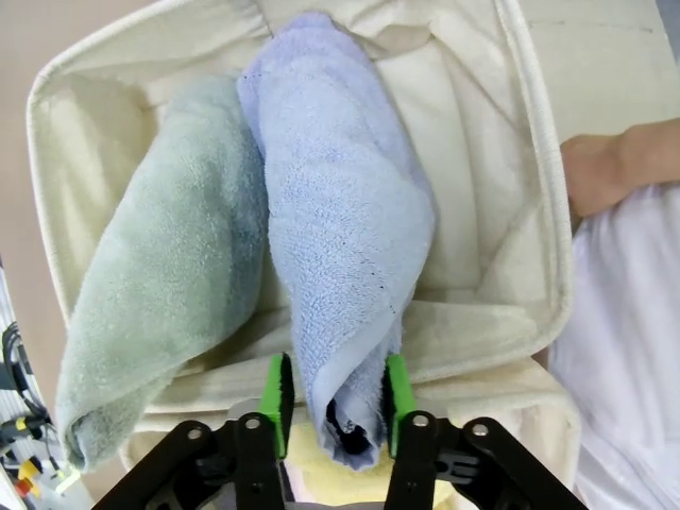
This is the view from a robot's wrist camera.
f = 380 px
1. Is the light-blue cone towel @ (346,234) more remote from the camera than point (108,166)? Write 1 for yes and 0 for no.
0
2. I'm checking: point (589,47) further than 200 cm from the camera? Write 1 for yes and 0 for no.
0
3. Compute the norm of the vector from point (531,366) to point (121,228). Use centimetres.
22.8
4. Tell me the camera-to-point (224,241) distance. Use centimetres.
22.5
